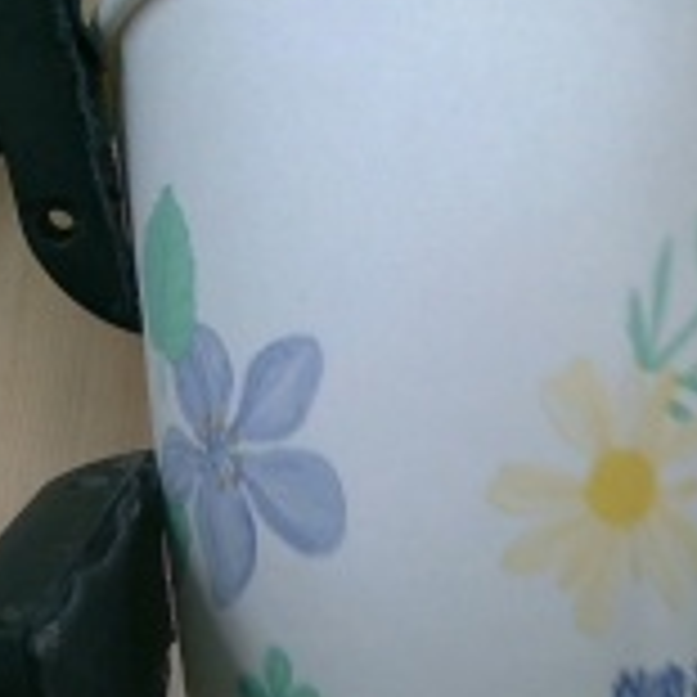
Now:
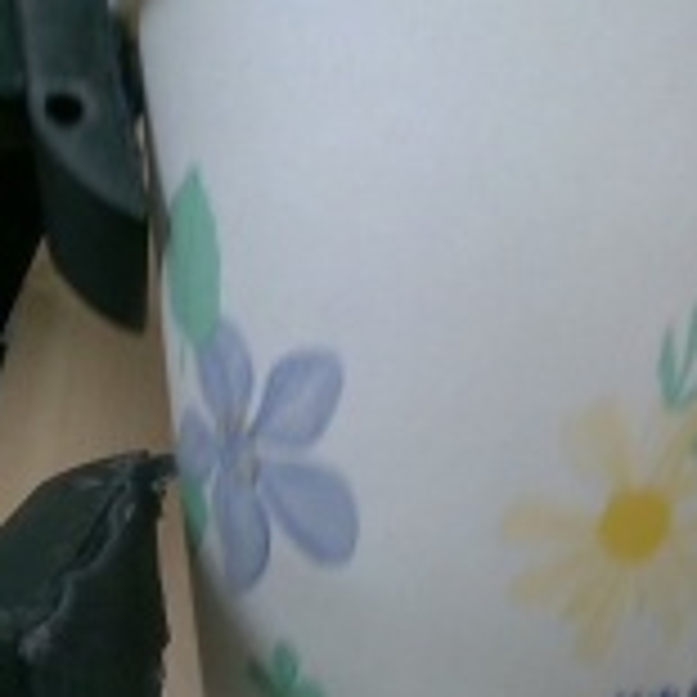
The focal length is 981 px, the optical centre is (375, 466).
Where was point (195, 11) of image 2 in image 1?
moved
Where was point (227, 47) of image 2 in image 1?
moved
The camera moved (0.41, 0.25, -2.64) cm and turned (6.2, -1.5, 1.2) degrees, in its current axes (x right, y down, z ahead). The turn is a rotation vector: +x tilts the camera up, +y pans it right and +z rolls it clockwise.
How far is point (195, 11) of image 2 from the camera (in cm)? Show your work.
Same point in image 1: it moved, so can't triangulate
Estimated depth ≈ 7.1 cm
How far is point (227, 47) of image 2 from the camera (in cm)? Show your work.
Same point in image 1: it moved, so can't triangulate
Estimated depth ≈ 7.0 cm
